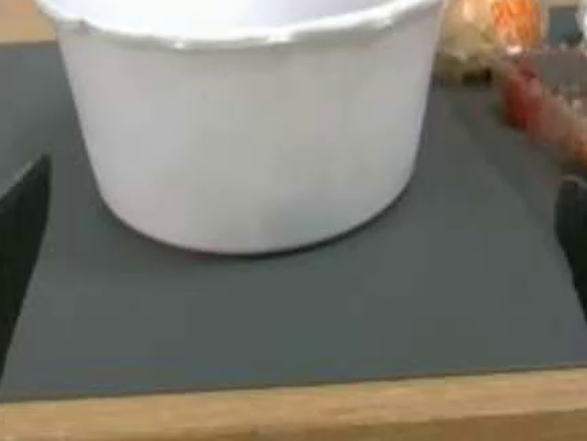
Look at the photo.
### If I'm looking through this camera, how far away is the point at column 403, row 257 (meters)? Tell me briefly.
0.323 metres, roughly.

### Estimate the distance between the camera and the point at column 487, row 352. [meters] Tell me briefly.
About 0.276 metres.

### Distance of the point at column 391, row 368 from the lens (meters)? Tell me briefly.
0.272 metres from the camera.

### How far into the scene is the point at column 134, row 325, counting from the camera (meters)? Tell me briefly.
About 0.294 metres from the camera.

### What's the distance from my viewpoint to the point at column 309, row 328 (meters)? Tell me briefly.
Looks like 0.290 metres.

